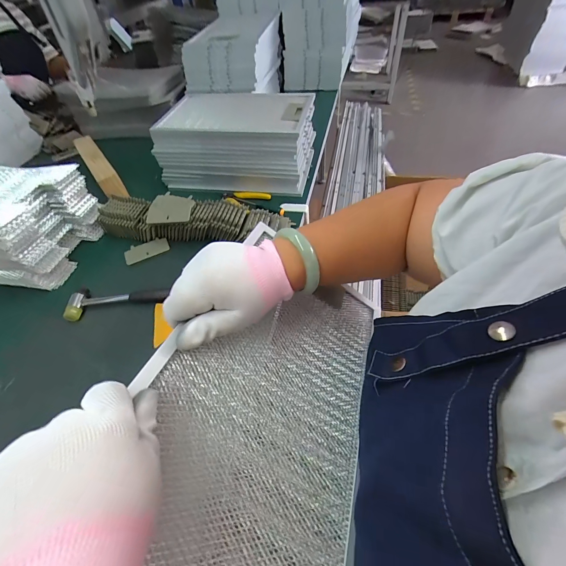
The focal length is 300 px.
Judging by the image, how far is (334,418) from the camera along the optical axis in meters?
0.291

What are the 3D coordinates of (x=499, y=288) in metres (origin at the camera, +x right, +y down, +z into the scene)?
(0.150, 0.004, 0.208)

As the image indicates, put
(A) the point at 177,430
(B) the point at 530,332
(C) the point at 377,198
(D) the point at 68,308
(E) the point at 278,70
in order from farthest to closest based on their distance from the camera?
1. (E) the point at 278,70
2. (D) the point at 68,308
3. (C) the point at 377,198
4. (A) the point at 177,430
5. (B) the point at 530,332

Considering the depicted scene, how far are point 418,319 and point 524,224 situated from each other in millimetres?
103

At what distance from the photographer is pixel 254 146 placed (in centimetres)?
63.1

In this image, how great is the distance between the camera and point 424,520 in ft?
0.547

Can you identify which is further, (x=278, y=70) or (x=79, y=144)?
(x=278, y=70)

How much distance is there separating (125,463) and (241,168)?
618 millimetres

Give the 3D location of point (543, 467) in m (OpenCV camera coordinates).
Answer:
(0.119, 0.084, 0.137)

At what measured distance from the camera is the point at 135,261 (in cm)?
58.1

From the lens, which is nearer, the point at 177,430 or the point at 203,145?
the point at 177,430

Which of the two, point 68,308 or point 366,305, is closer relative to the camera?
point 366,305

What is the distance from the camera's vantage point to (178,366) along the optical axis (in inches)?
9.76

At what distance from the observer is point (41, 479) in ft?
0.465

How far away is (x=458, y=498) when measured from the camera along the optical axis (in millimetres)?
150

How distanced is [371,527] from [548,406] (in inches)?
5.23

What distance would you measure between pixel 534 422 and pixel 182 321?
0.242m

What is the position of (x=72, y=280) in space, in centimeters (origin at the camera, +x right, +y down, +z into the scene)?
(-40.1, -0.5, 57.2)

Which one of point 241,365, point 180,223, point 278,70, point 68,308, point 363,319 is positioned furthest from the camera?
point 278,70

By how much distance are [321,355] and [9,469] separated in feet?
0.835

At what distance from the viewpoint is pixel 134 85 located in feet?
3.260

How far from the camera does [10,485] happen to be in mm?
143

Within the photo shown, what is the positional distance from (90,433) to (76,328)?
16.53 inches
